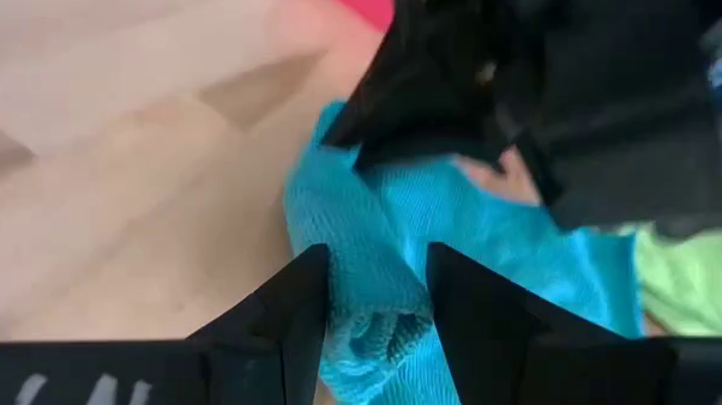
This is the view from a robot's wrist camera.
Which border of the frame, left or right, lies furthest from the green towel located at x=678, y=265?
Left
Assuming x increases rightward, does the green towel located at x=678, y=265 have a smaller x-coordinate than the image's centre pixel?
No
